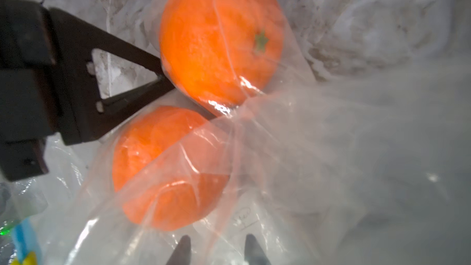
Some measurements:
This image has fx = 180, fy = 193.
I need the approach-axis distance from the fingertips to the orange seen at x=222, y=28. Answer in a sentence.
In the pointing direction, the distance still to close between the jaws and the orange seen at x=222, y=28 is 5 cm.
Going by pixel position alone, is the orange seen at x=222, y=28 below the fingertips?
No.
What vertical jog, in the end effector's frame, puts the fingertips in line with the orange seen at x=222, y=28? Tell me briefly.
You'd move 10 cm up.
